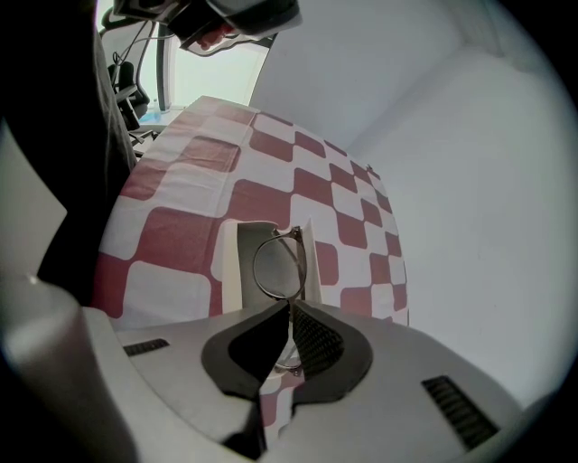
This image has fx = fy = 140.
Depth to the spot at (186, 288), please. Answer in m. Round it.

The camera is 0.11 m from the spot at (186, 288).

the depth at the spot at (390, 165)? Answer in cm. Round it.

About 84 cm from the camera.

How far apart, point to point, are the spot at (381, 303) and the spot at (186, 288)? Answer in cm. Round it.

~33 cm

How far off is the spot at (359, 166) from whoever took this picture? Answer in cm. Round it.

Close to 38 cm.

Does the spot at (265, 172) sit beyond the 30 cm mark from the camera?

nope

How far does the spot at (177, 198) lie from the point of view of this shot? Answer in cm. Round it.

Looks like 14 cm.

